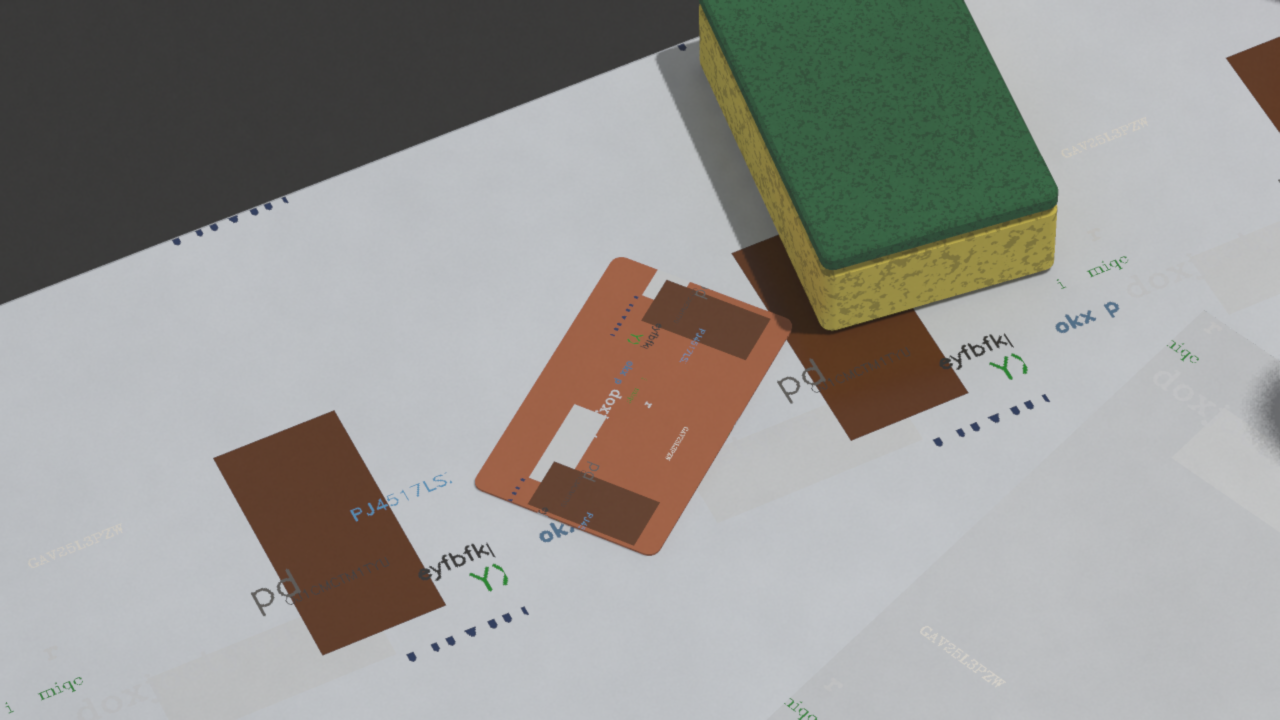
### Distance between the card at pixel <634, 406> and pixel <1110, 421> please
A: 0.3 ft
B: 0.2 ft
C: 0.4 ft
D: 0.6 ft
C: 0.4 ft

### Please give distance of pixel <741, 625> from pixel <669, 340>. Answer in feet.
0.3 ft

### Estimate the camera's range to the card at pixel <634, 406>.
A: 2.5 ft
B: 5.2 ft
B: 5.2 ft

### By what amount is pixel <219, 15> deeper than pixel <669, 340>?
A: 1.7 ft
B: 3.0 ft
C: 0.9 ft
D: 5.4 ft
B: 3.0 ft

### the depth at pixel <741, 625>?
A: 5.1 ft
B: 10.6 ft
A: 5.1 ft

### What is the distance between pixel <360, 481> and pixel <219, 15>, measured point to point?
A: 1.1 ft
B: 2.2 ft
C: 1.6 ft
D: 3.2 ft
D: 3.2 ft

### Checking: how far is pixel <360, 481> from my camera right now?
A: 0.8 ft
B: 5.2 ft
C: 2.8 ft
D: 1.5 ft
B: 5.2 ft

